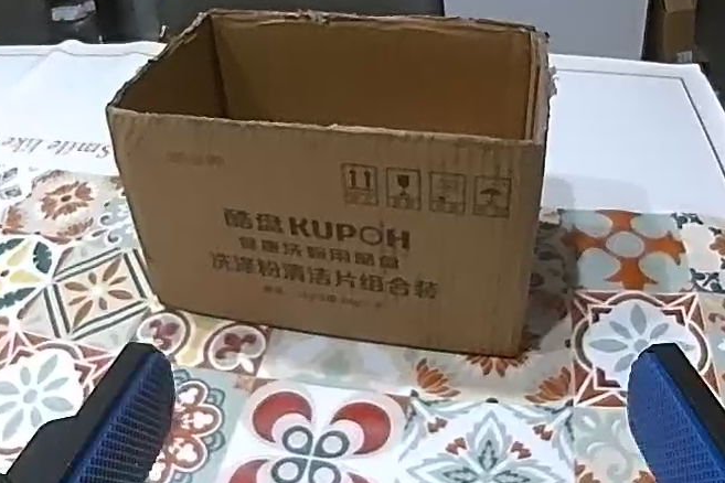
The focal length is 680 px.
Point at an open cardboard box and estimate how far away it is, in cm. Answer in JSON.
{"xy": [336, 193], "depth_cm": 34.0}
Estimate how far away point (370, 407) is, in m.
0.363
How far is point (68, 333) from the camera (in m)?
0.406
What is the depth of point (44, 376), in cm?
37.3
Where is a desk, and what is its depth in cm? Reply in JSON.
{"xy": [632, 106], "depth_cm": 65.8}
